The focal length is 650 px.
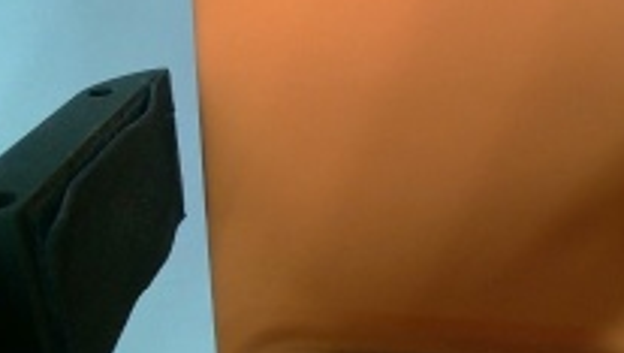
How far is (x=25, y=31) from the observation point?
186 mm

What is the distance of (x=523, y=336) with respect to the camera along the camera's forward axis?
0.09m

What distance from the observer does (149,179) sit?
0.283 ft

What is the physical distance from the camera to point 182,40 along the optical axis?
190mm

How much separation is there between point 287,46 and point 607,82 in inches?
1.52

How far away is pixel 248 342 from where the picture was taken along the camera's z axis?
0.09 metres

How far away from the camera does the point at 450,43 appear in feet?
0.25

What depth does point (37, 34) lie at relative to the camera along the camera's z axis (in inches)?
7.33

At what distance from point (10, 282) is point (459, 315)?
0.05 m

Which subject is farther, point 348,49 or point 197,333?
point 197,333

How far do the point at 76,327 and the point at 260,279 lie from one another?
24 millimetres

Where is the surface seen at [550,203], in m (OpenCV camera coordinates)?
(0.030, 0.003, 0.079)

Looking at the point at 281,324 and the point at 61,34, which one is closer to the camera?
the point at 281,324

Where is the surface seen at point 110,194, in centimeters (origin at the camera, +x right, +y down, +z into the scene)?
(-2.2, 0.2, 7.8)

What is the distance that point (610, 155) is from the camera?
0.250 feet

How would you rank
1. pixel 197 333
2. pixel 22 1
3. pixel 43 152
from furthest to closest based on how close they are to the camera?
pixel 197 333
pixel 22 1
pixel 43 152

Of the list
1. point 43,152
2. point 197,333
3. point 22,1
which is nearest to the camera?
point 43,152

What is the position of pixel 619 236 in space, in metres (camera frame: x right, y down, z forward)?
(0.039, 0.008, 0.079)

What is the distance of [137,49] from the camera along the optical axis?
18.9 cm

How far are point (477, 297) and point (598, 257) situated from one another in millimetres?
16

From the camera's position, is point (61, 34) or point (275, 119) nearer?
point (275, 119)

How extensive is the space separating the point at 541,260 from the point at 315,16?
0.138ft

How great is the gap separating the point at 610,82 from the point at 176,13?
5.55 inches
